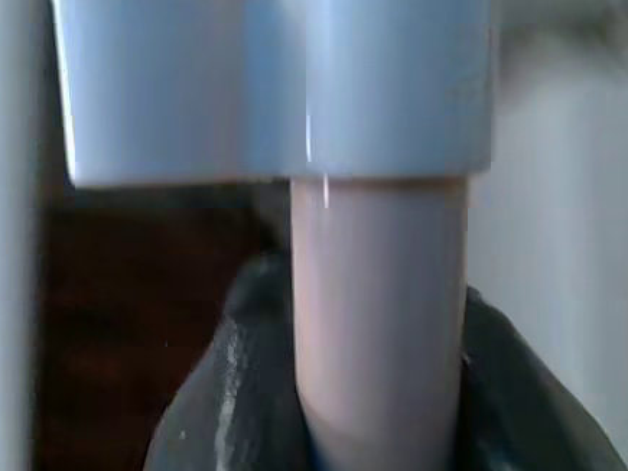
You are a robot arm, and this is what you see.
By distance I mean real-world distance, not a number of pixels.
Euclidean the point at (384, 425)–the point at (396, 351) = 8 mm.
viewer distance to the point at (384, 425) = 59 mm.
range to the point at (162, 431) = 61 mm.
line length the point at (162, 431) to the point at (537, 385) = 41 mm.
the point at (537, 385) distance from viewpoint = 64 mm.
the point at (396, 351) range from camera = 58 mm.
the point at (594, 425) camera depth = 63 mm.
